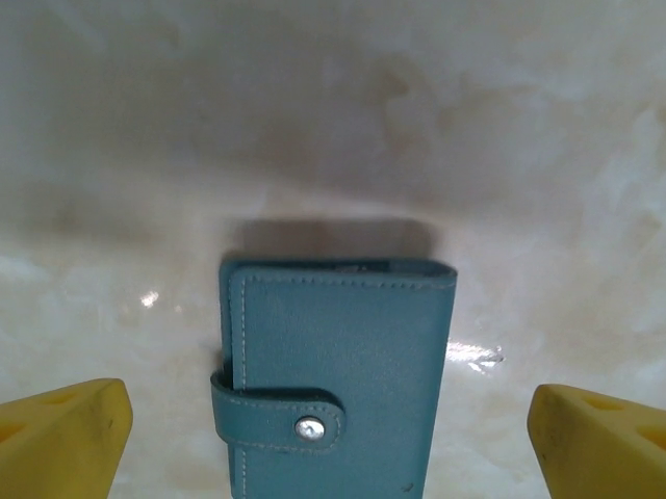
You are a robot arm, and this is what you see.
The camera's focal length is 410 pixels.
* **forward fingertip travel left to the card holder at pixel (327,382):** 3.2 centimetres.
